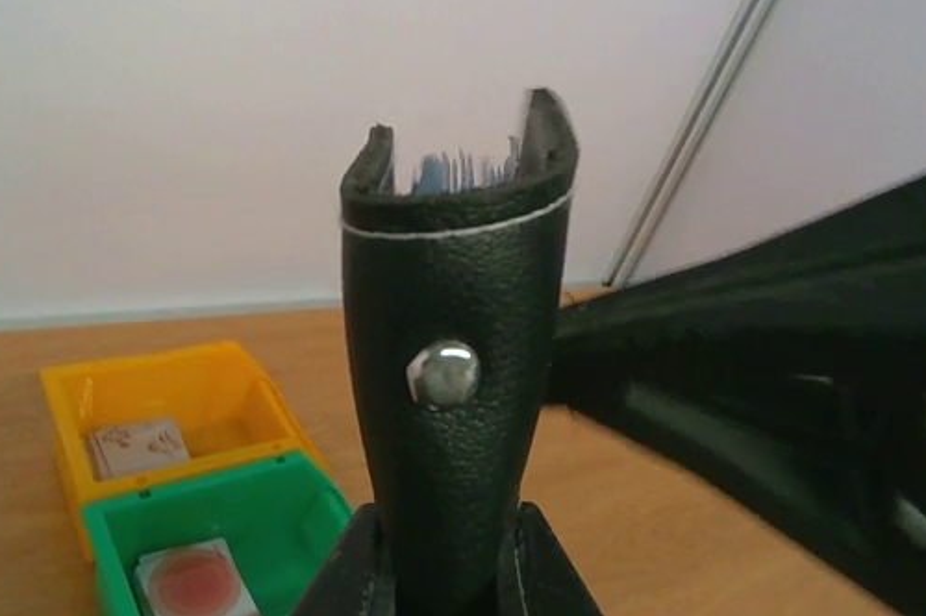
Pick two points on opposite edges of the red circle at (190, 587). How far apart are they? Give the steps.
True size ≈ 5.3 cm
Edges: (149, 587), (239, 587)
Size in the image = 239 - 149 = 90 px
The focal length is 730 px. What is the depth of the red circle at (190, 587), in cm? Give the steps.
Distance = focal length × true size / size in the image = 730 × 5.3 / 90 = 43.0 cm
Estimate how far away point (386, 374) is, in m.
0.065
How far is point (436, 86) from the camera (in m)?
0.728
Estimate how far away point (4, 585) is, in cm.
43.7
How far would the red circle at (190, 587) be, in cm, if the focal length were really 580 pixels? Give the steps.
Distance = focal length × true size / size in the image = 580 × 5.3 / 90 = 34.2 cm
